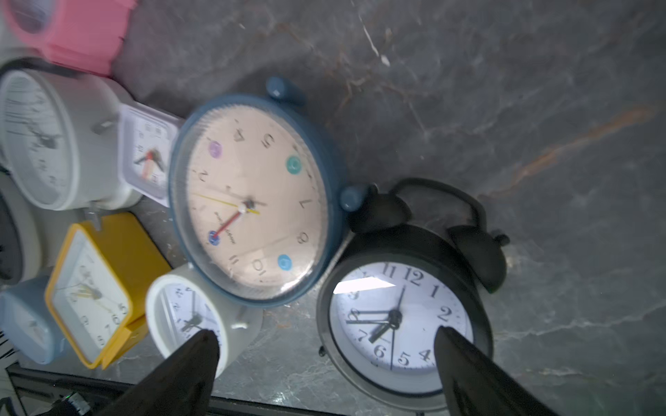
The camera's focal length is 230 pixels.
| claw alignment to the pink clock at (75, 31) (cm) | 19 to the left; 12 up |
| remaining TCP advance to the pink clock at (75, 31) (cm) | 15 |
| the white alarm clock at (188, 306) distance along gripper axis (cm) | 7 |
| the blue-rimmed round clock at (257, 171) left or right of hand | left |
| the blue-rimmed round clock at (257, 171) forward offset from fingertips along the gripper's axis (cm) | 7 |
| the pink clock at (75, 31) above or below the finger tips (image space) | above |
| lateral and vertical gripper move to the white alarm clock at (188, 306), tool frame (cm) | 11 to the left; 6 down |
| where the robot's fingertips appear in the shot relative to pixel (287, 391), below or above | above |
